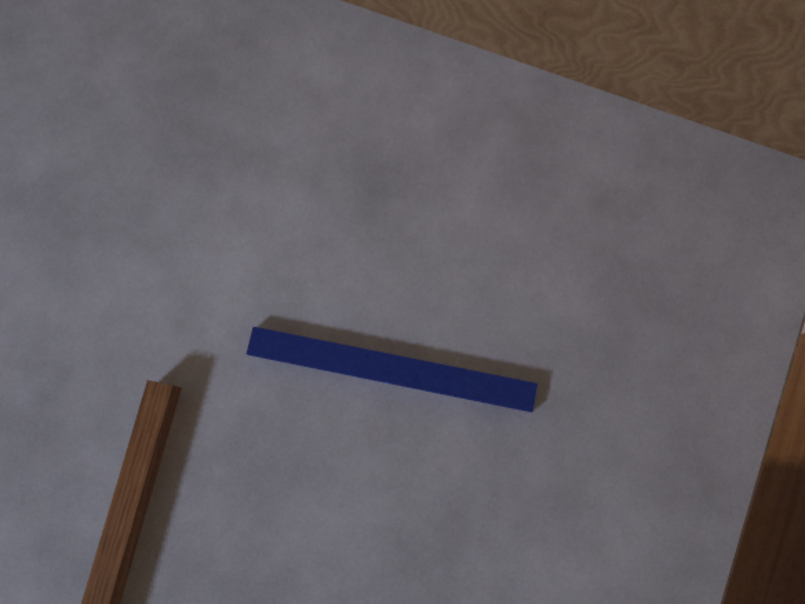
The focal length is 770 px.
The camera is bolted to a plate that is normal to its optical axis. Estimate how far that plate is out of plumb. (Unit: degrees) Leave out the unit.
79
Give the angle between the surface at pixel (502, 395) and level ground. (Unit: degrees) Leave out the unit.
0
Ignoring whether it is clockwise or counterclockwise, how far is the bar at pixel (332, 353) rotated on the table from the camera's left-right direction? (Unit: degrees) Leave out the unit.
12
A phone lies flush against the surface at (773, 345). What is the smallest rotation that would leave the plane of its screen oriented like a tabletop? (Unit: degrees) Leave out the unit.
0
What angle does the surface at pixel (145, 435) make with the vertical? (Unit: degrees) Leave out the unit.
90
